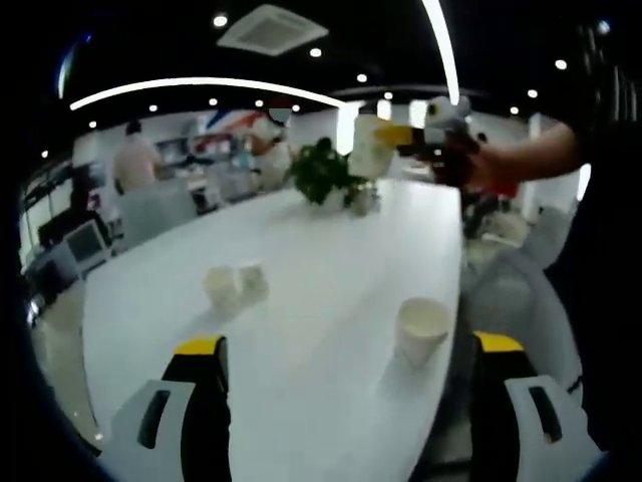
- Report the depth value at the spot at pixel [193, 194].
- That's 2256 millimetres.
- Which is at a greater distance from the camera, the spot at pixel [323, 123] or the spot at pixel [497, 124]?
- The spot at pixel [323, 123].
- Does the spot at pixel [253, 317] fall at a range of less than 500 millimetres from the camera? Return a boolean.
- true
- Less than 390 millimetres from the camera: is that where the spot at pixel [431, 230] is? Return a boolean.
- false
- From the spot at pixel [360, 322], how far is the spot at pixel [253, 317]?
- The distance is about 203 millimetres.
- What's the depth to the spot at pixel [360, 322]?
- The depth is 365 millimetres.
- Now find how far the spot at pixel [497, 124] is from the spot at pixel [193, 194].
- ~6128 millimetres
